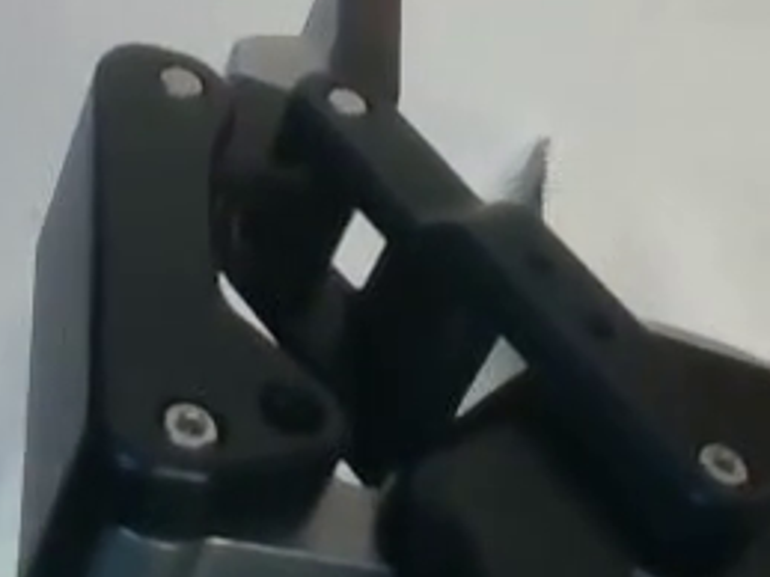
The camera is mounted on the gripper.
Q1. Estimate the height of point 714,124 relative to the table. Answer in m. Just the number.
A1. 0.000

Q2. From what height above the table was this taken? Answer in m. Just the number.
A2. 0.410

